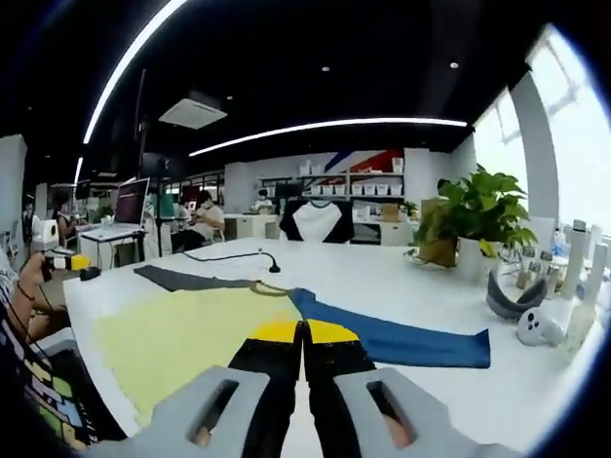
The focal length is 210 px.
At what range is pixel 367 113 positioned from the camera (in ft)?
11.058

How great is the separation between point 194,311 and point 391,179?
5.164 metres

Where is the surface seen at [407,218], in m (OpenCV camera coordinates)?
(1.511, -0.147, 2.771)

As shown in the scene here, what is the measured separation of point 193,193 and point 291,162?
2.799 m

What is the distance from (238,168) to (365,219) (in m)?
4.482

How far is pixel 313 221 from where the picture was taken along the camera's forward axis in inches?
51.39

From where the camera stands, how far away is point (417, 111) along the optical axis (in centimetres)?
296.5

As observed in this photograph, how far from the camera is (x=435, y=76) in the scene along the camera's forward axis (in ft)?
5.839

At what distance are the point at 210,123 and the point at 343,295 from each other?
12.581 ft

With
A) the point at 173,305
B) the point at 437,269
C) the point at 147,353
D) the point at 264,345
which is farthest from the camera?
the point at 437,269

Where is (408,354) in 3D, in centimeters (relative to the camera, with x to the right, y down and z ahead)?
(15.4, 18.7, 23.6)

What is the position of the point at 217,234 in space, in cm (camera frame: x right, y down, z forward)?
(-126.4, 8.0, 278.0)

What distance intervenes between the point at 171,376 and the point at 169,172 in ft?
7.417

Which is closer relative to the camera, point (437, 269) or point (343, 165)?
point (437, 269)

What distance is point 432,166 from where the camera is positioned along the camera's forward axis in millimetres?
4323

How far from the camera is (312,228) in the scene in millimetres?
1293

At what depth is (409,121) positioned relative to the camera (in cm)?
306.0

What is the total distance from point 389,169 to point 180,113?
476.5cm

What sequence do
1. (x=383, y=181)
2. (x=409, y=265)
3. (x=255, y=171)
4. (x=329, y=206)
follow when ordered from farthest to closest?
(x=255, y=171), (x=383, y=181), (x=329, y=206), (x=409, y=265)

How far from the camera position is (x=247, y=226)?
369.1 centimetres

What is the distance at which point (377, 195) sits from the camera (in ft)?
15.670

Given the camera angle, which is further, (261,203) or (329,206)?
(261,203)

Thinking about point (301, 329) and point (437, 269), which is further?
point (437, 269)
